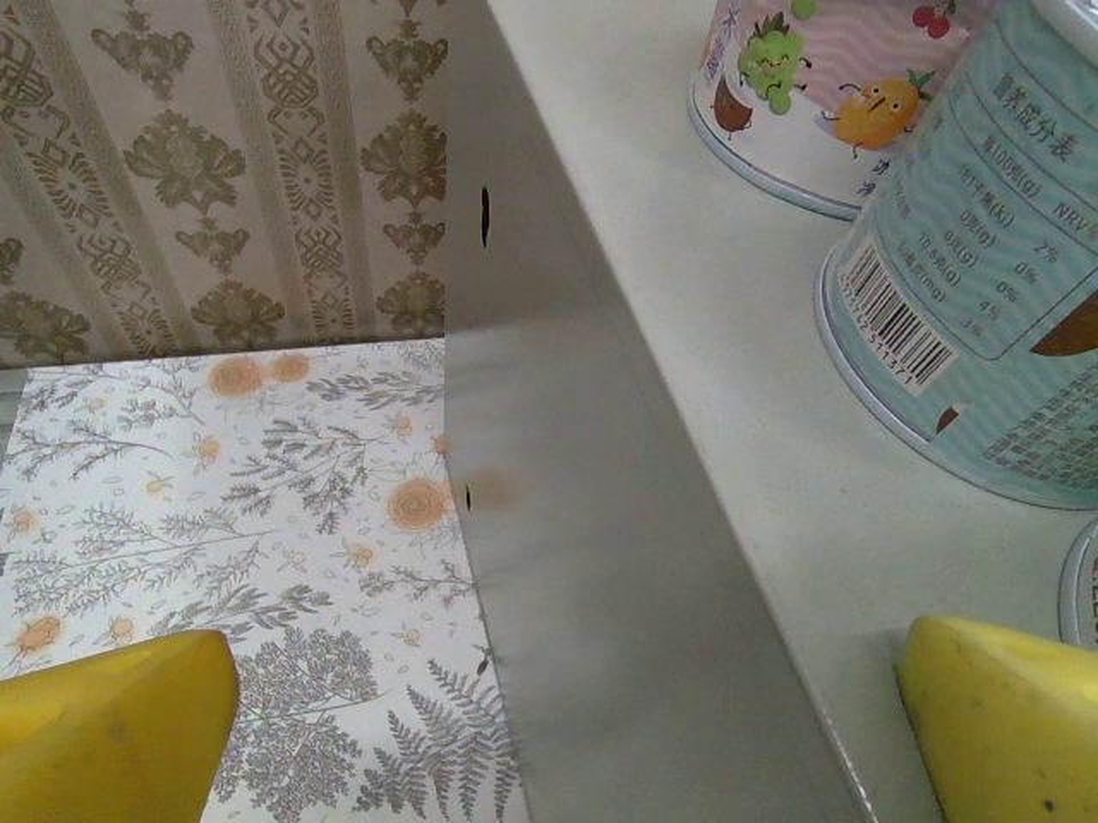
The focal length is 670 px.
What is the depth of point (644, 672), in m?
0.149
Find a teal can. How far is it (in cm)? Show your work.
Location: (958, 290)
Opposite edges: (957, 67), (957, 474)
Size in pixels = 474 − 67 = 407 px
Physical size ≈ 6.6 cm
Distance from the camera = focal length × physical size / size in pixels = 670 × 6.6 / 407 = 10.9 cm
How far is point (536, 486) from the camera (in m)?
0.223
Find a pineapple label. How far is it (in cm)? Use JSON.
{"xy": [814, 90], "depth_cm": 13.8}
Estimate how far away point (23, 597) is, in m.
0.410
